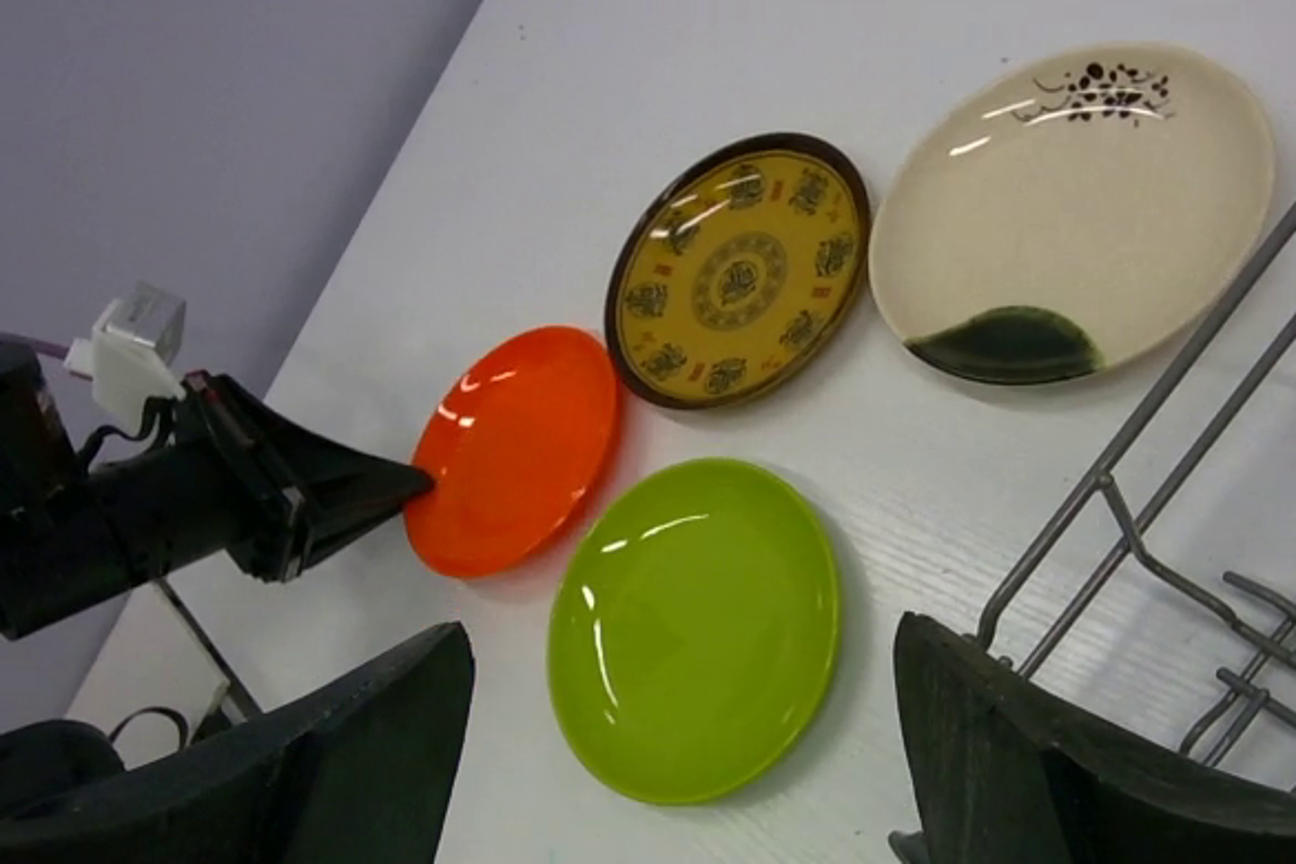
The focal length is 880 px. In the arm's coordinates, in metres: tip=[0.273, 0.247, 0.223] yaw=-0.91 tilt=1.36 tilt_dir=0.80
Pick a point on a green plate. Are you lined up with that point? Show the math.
Green plate: pixel (694, 623)
Going straight down, the gripper lands at: (1011, 786)
Gap right in the picture ≈ -0.125 m
Gap up in the picture ≈ 0.081 m
Picture right, in the arm's axes = (cos(yaw), sin(yaw)) = (cos(-0.91), sin(-0.91)) = (0.614, -0.790)
Picture up, in the arm's axes = (-sin(yaw), cos(yaw)) = (0.790, 0.614)
Move = gap right × picture right + gap up × picture up = -0.125 × (0.614, -0.790) + 0.081 × (0.790, 0.614) = (-0.013, 0.148) m
New position = tip + move = (0.273, 0.247) + (-0.013, 0.148) = (0.260, 0.395) m
Length of the move = √((-0.013)² + 0.148²) = 0.149 m
Lined up (within 0.02 m)? 0.149 ≥ 0.02, so no
